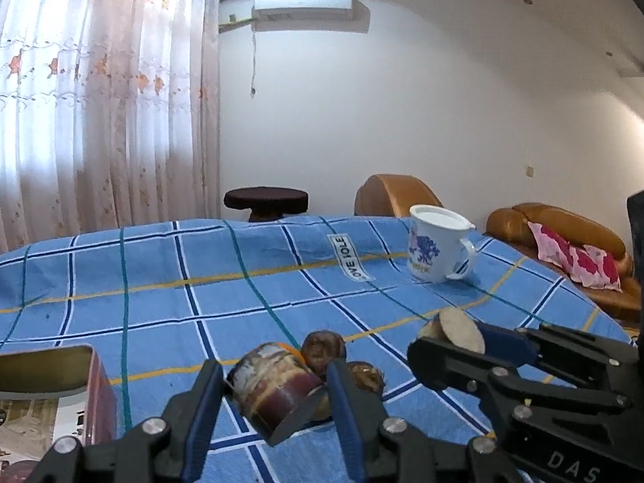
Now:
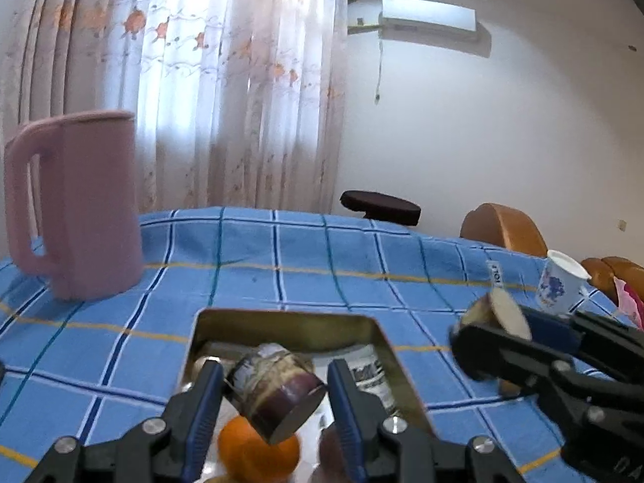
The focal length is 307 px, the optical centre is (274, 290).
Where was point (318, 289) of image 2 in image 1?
[107, 313]
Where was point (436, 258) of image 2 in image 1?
[255, 247]
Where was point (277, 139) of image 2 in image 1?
[147, 151]
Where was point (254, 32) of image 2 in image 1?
[110, 47]
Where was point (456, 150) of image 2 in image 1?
[340, 129]
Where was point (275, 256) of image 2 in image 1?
[71, 285]
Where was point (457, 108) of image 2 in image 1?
[337, 87]
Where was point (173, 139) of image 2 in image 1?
[35, 172]
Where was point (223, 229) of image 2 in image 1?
[27, 268]
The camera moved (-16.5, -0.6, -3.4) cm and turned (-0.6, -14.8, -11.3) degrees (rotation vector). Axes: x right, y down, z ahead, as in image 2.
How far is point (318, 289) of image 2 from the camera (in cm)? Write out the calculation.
Same point in image 1: (107, 313)
Lens distortion: too large to triangulate
Depth by eye ≈ 38.2 cm
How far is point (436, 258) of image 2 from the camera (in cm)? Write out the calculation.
Same point in image 1: (255, 247)
Lens distortion: too large to triangulate
Depth by eye ≈ 44.0 cm
